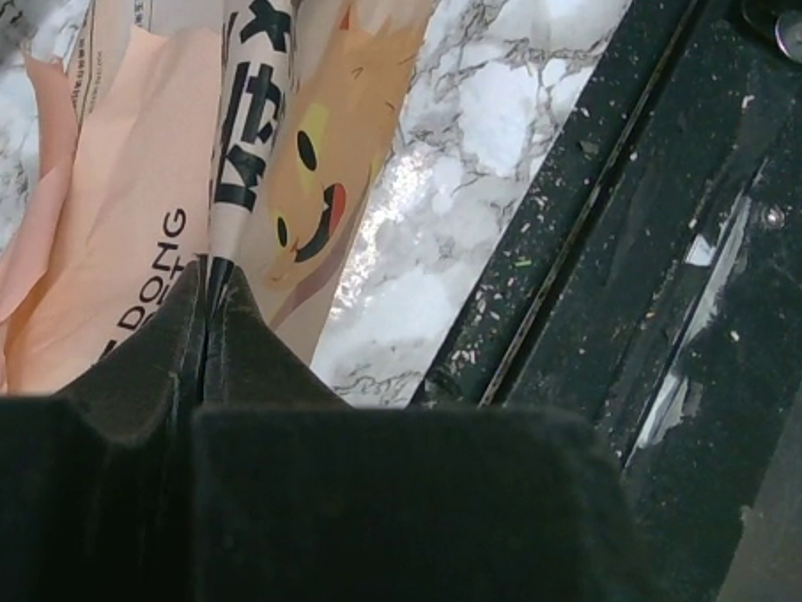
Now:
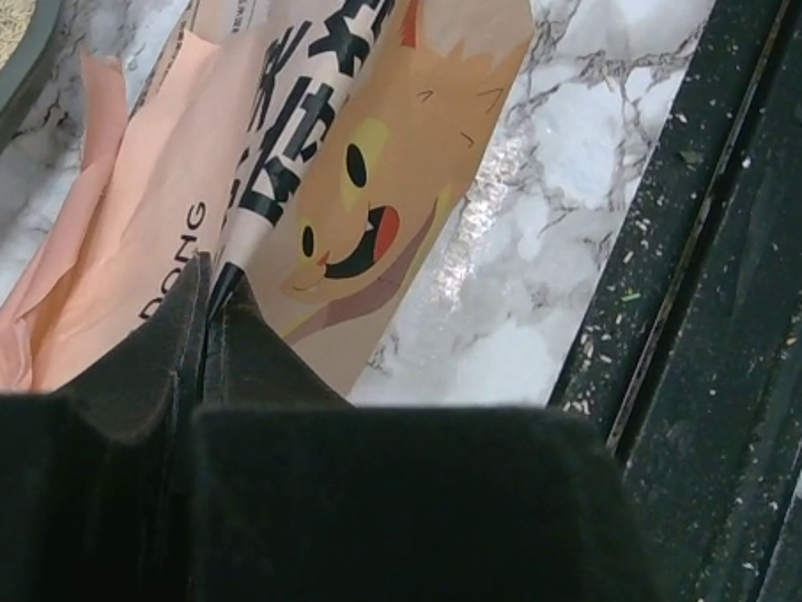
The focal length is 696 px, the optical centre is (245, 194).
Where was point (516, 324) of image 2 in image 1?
[422, 271]
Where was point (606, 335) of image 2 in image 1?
[498, 295]
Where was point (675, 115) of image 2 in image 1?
[579, 109]
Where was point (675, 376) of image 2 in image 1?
[553, 334]
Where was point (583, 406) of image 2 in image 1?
[470, 356]
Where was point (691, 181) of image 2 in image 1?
[586, 168]
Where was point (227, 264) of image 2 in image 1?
moved
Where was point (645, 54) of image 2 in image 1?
[562, 47]
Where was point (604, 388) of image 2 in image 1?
[490, 342]
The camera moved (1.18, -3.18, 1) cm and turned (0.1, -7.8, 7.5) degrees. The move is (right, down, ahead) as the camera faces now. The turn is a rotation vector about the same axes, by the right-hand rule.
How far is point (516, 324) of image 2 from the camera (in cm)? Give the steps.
Same point in image 1: (422, 271)
Lens distortion: small
Without the rotation = (422, 271) rotated by (-0.1, 7.8, -7.5) degrees = (536, 245)
Disparity in y = 245 - 324 = -79 px
Pixels from centre = 245 - 194 = 51 px
Depth = (focal length × move down - pixels from centre × move ahead) / disparity = (696 × (-3.18) - 51 × 1) / (-79) = (-2213.28 - 51) / (-79) = -2264.28 / (-79) = 28.7 cm
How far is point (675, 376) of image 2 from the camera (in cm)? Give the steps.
Same point in image 1: (553, 334)
Lens distortion: small
Without the rotation = (553, 334) rotated by (-0.1, 7.8, -7.5) degrees = (692, 295)
Disparity in y = 295 - 376 = -81 px
Pixels from centre = 295 - 194 = 101 px
Depth = (focal length × move down - pixels from centre × move ahead) / disparity = (696 × (-3.18) - 101 × 1) / (-81) = (-2213.28 - 101) / (-81) = -2314.28 / (-81) = 28.6 cm
